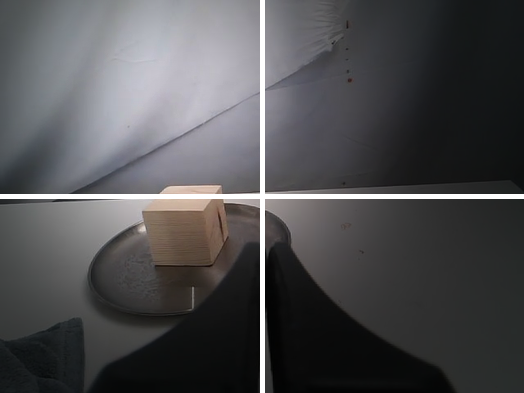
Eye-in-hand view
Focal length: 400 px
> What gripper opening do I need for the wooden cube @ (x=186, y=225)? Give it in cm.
~11.2 centimeters.
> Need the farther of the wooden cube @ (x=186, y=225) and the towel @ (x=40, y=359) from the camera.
The wooden cube.
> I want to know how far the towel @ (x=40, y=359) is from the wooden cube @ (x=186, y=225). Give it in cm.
~20.5 centimeters.
